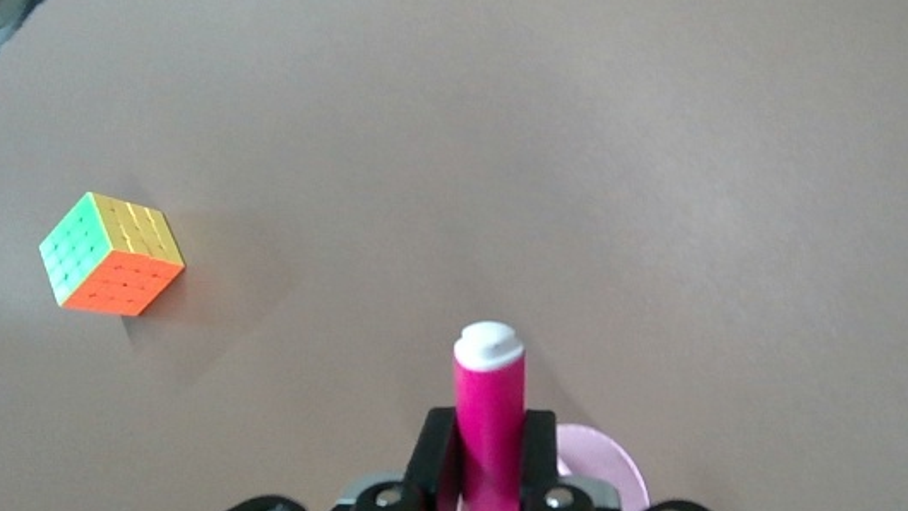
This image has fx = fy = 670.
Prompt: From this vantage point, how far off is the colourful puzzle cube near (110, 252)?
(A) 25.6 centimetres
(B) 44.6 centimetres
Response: B

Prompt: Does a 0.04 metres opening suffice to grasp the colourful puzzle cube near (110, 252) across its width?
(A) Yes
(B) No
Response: B

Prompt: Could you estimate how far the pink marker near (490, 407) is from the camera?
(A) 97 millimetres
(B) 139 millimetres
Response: B

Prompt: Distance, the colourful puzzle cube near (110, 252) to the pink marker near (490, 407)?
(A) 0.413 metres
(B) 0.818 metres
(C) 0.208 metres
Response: A

